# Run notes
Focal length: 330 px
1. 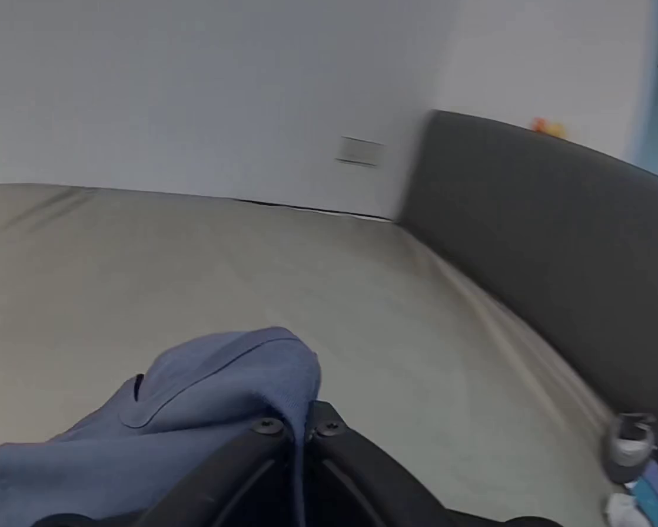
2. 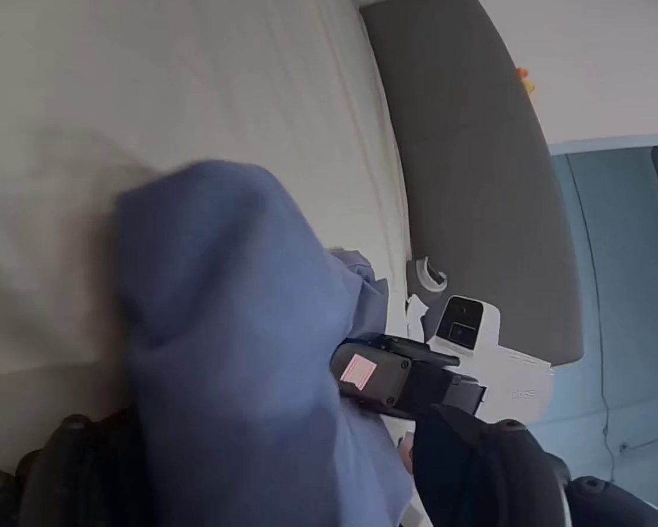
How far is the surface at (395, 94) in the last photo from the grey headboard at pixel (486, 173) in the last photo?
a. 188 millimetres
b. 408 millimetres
b
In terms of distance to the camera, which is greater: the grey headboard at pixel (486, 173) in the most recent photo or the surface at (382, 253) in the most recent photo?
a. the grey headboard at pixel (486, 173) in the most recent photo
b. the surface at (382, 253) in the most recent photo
a
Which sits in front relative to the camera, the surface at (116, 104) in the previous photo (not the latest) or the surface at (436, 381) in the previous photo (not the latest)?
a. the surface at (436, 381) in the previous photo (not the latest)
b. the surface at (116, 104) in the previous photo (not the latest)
a
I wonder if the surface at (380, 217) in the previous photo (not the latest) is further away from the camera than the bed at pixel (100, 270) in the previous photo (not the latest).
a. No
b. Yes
b
